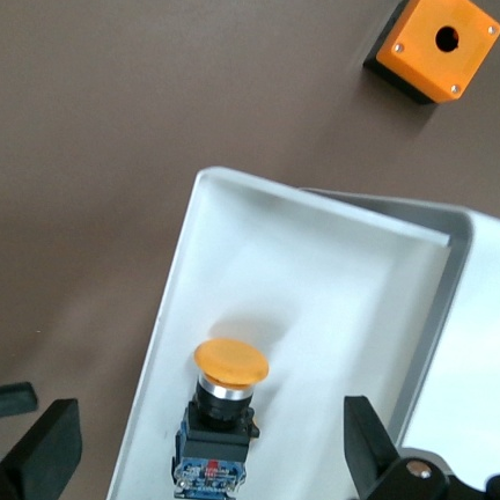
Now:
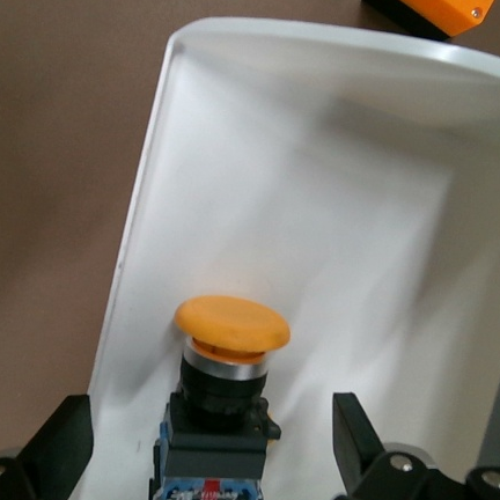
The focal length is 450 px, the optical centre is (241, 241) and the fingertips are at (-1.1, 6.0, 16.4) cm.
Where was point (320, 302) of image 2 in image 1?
[293, 345]
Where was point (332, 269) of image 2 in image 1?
[303, 324]
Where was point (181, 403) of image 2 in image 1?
[195, 410]
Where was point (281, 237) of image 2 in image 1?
[268, 303]
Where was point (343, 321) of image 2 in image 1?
[309, 358]
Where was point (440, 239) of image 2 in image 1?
[380, 306]
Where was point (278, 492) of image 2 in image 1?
[256, 471]
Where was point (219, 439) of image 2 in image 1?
[219, 435]
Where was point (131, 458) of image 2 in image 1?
[160, 442]
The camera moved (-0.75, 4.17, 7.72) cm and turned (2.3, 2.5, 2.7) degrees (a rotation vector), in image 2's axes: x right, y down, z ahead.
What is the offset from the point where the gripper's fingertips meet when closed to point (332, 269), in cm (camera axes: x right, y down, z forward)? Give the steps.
Match in image 1: (303, 324)
Lens distortion: small
Corrected for the turn = (303, 324) rotated by (-2.3, -2.5, -2.7) degrees = (288, 340)
Shift in y = 340 - 269 = 71 px
Pixels from centre = 340 - 241 = 99 px
Depth = (focal length * move down - pixels from centre * move ahead) / shift = (450 * 4.17 - 99 * 7.72) / 71 = (1876.5 - 764.28) / 71 = 1112.22 / 71 = 15.7 cm
Right of the camera = (x - centre x) * depth / focal length = (332 - 241) * 15.7 / 450 = 3.2 cm
Down from the camera = (y - centre y) * depth / focal length = (269 - 241) * 15.7 / 450 = 1.0 cm
From the fingertips = (right, down, depth) - fingertips = (3.2, 1.0, 15.7) - (-1.1, 6.0, 16.4) = (4.3, -5.0, -0.7) cm
Is that point where the fingertips would close? no
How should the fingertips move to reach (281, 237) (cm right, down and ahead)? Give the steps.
Match in image 1: (268, 303)
Lens distortion: small
Corrected for the turn = (268, 303) rotated by (-2.3, -2.5, -2.7) degrees = (252, 320)
Shift in y = 320 - 237 = 83 px
Pixels from centre = 320 - 241 = 79 px
Depth = (focal length * move down - pixels from centre * move ahead) / shift = (450 * 4.17 - 79 * 7.72) / 83 = (1876.5 - 609.88) / 83 = 1266.62 / 83 = 15.3 cm
Right of the camera = (x - centre x) * depth / focal length = (281 - 241) * 15.3 / 450 = 1.4 cm
Down from the camera = (y - centre y) * depth / focal length = (237 - 241) * 15.3 / 450 = -0.1 cm
From the fingertips = (right, down, depth) - fingertips = (1.4, -0.1, 15.3) - (-1.1, 6.0, 16.4) = (2.5, -6.1, -1.1) cm
Is that point where the fingertips would close? no
